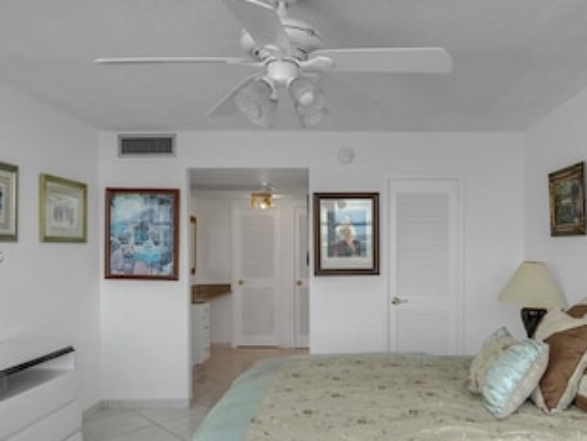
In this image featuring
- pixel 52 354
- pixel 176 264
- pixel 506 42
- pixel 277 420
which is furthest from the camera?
pixel 176 264

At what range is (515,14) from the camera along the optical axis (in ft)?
6.49

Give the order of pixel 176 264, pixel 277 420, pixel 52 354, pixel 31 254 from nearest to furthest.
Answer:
pixel 277 420, pixel 52 354, pixel 31 254, pixel 176 264

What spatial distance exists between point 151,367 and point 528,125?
153 inches

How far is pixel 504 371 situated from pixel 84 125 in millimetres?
3807

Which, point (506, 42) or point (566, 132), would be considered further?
point (566, 132)

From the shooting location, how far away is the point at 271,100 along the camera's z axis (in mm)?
2061

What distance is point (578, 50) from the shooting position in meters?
2.29

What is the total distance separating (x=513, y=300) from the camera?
3.04m

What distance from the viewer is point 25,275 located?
3.48m

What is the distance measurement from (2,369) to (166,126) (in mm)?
2282

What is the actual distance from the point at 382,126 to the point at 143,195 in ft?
7.11

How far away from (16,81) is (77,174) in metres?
0.95

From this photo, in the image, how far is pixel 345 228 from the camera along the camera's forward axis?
410cm

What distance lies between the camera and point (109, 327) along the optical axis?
4340 mm

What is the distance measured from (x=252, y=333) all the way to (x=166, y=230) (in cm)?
300

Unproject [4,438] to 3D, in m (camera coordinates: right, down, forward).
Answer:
(-1.40, 1.10, 2.49)

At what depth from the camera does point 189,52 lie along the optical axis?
2578mm

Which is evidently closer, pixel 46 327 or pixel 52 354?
pixel 52 354

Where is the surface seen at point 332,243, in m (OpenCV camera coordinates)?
(0.39, 0.22, 4.11)

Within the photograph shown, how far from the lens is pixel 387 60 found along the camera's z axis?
1.72m

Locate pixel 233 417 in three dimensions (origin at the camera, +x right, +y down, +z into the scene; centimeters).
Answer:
(-22, 78, 181)

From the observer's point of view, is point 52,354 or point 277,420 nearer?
point 277,420
